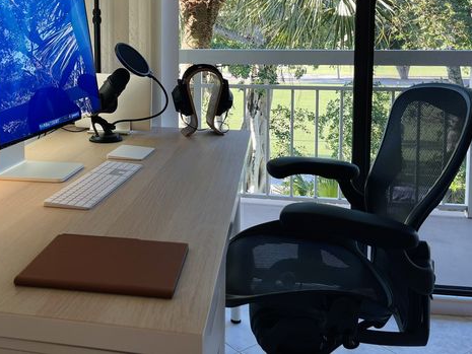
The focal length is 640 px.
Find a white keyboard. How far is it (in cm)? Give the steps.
Pixel: (92, 186)
Edge pixels: (44, 205), (138, 163)
Span in the image = √((138 - 44)² + (205 - 163)²) = 103 px
Real span ≈ 25.1 cm
Distance from the camera = focal length × real span / span in the image = 640 × 25.1 / 103 = 156.0 cm
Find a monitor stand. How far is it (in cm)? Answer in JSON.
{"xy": [27, 168], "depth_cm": 170.6}
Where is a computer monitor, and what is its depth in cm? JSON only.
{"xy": [29, 65], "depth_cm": 159.2}
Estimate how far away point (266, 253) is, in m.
1.776
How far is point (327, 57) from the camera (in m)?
3.105
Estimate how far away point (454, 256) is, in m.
2.934
